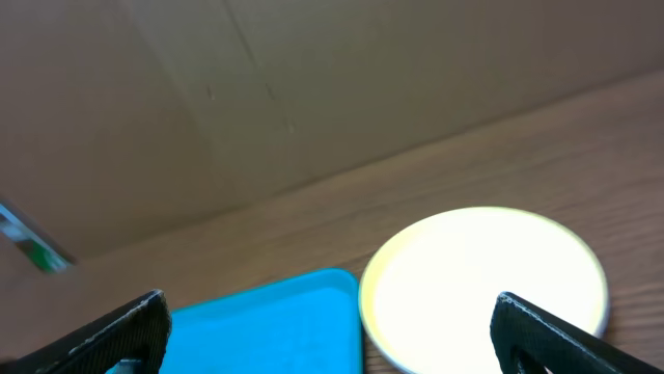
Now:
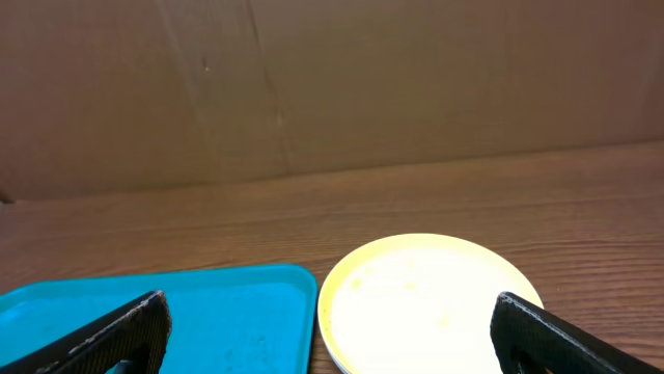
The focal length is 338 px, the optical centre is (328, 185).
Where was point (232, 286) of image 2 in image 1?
[278, 299]
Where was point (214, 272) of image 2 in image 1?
[258, 290]
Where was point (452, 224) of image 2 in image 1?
[484, 194]
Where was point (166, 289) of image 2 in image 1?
[218, 314]
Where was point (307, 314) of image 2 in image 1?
[353, 313]
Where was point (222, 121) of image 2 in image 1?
[238, 143]
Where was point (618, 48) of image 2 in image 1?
out of view
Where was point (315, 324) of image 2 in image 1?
[361, 322]
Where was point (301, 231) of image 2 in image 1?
[334, 233]
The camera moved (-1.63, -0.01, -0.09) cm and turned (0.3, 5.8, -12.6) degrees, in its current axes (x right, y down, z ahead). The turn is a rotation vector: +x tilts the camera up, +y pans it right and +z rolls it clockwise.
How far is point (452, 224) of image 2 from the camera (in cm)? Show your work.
In image 1: (484, 194)
Lens distortion: small
With the camera's turn undone = (484, 194) rotated by (-0.3, -5.8, 12.6) degrees = (439, 224)
Disparity in x = 439 - 452 = -13 px
Pixels from centre = 439 - 328 = 111 px
Depth = (focal length * move right - pixels from centre * move ahead) / disparity = (338 * (-1.63) - 111 * (-0.09)) / (-13) = (-550.94 - (-9.99)) / (-13) = -540.95 / (-13) = 41.6 cm
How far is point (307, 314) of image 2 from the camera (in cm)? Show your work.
In image 1: (353, 313)
Lens distortion: small
With the camera's turn undone = (353, 313) rotated by (-0.3, -5.8, 12.6) degrees = (290, 314)
Disparity in x = 290 - 307 = -17 px
Pixels from centre = 290 - 328 = -38 px
Depth = (focal length * move right - pixels from centre * move ahead) / disparity = (338 * (-1.63) - (-38) * (-0.09)) / (-17) = (-550.94 - 3.42) / (-17) = -554.36 / (-17) = 32.6 cm
